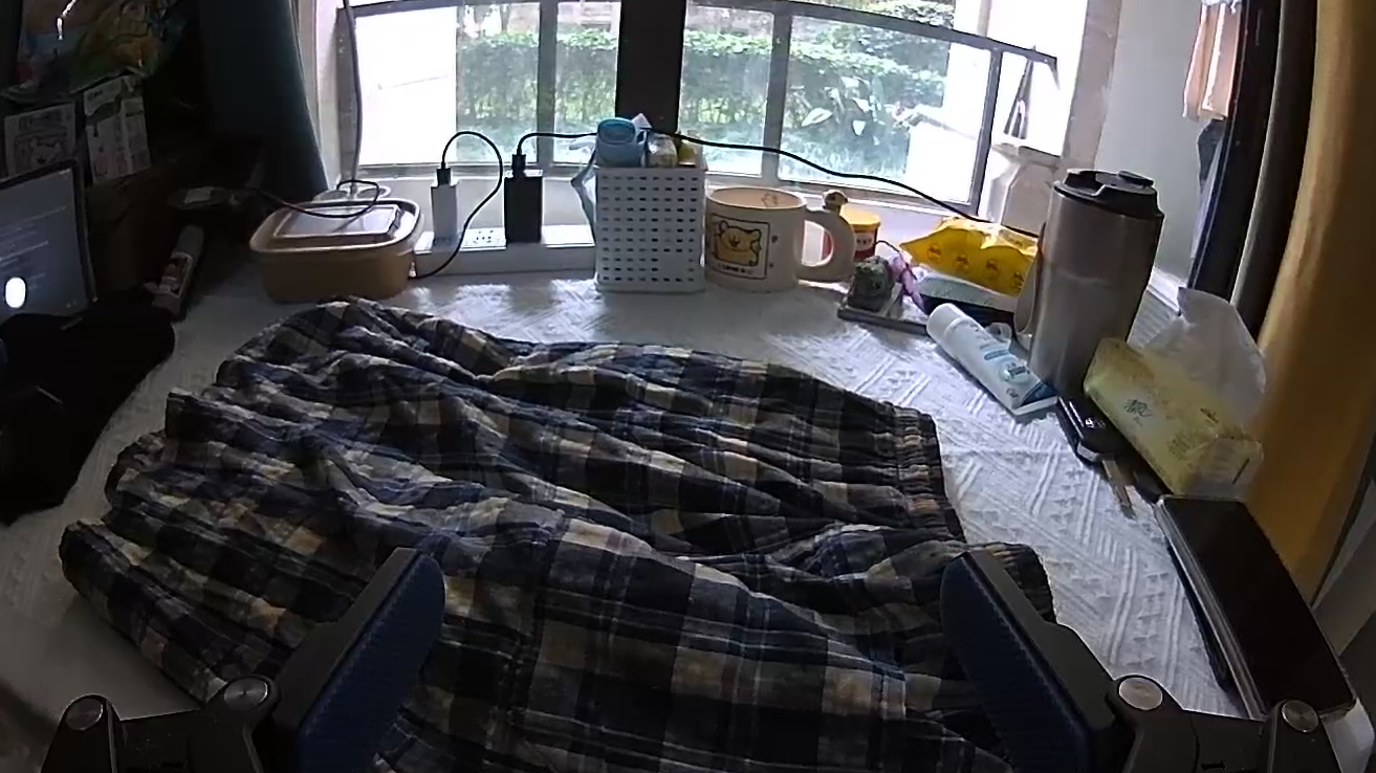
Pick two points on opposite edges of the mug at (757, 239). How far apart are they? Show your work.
Actual size ≈ 13.6 cm
Edge pixels: (705, 239), (853, 239)
Apparent size = 853 − 705 = 148 px
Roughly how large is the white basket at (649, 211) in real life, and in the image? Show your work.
Actual size ≈ 10.9 cm
Edge pixels: (649, 168), (649, 291)
Apparent size = 291 − 168 = 123 px
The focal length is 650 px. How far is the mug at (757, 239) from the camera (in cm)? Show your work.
Depth = focal length × actual size / apparent size = 650 × 13.6 / 148 = 59.7 cm
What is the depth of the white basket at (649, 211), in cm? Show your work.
Depth = focal length × actual size / apparent size = 650 × 10.9 / 123 = 57.6 cm
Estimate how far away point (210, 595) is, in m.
0.205
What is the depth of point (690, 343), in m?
0.483
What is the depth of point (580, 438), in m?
0.324
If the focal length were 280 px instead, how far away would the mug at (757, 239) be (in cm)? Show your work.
Depth = focal length × actual size / apparent size = 280 × 13.6 / 148 = 25.7 cm
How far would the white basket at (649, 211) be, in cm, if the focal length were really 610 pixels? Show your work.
Depth = focal length × actual size / apparent size = 610 × 10.9 / 123 = 54.1 cm
